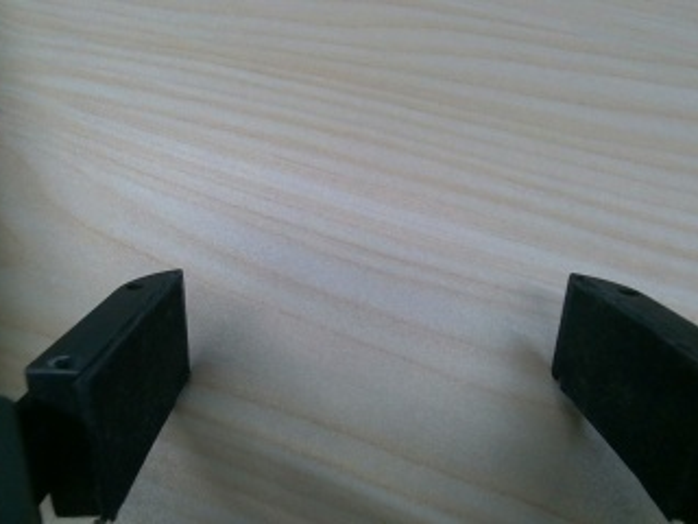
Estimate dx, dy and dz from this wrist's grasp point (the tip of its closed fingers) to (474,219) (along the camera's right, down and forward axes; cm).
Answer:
(2.9, -1.9, 1.0)

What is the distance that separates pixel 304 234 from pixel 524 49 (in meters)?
0.101

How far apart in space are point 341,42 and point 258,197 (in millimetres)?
68

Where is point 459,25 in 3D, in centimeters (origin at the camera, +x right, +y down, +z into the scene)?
(3.7, -8.0, 16.3)

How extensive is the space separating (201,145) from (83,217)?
0.037 meters

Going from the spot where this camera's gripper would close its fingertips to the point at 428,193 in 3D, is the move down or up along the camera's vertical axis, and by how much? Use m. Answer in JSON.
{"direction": "up", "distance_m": 0.027}

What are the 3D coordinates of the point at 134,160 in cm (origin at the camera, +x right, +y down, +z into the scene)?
(-5.9, -2.8, 12.7)

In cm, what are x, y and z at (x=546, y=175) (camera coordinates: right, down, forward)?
(5.3, -2.3, 13.1)

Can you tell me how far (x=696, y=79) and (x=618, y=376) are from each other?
0.125m

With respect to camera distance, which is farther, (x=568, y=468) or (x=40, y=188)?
(x=40, y=188)

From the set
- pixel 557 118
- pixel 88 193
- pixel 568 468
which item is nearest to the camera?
pixel 568 468

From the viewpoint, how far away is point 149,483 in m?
0.088

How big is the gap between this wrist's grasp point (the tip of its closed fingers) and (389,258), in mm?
12

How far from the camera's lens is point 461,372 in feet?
0.335

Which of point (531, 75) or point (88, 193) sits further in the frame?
point (531, 75)

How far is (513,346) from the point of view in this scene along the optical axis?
10.6 cm

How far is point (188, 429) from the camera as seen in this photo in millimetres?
93

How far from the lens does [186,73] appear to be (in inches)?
5.71

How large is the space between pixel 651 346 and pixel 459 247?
53 millimetres

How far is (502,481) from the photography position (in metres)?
0.092

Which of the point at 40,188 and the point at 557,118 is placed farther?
the point at 557,118

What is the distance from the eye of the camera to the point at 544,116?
142 millimetres

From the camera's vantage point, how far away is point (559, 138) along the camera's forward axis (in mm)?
138

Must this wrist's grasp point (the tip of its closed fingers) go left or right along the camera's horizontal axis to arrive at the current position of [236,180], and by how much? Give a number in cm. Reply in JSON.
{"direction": "left", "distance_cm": 3.3}

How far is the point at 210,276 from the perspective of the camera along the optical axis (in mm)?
110

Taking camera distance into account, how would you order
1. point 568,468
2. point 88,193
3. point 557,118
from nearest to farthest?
point 568,468 < point 88,193 < point 557,118
